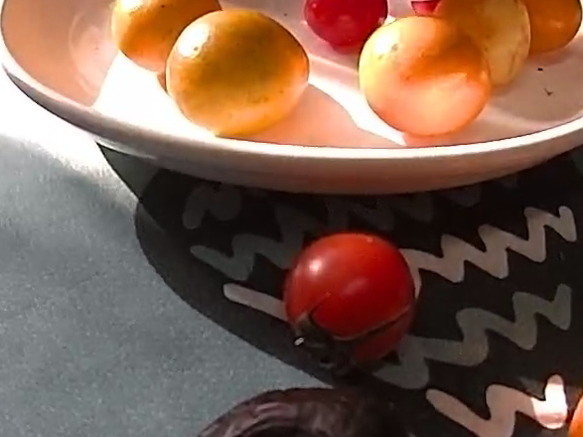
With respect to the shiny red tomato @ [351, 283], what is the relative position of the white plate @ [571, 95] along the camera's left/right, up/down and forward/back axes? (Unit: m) 0.092 metres to the right, then 0.072 metres up, then 0.066 metres forward.
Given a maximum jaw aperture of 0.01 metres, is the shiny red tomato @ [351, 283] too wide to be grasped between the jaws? Yes.
